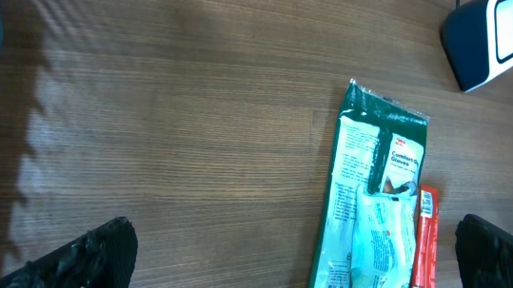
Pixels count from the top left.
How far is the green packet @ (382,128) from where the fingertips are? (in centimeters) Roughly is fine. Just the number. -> 30
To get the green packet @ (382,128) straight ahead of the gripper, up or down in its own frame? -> down
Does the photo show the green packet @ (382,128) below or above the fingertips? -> above
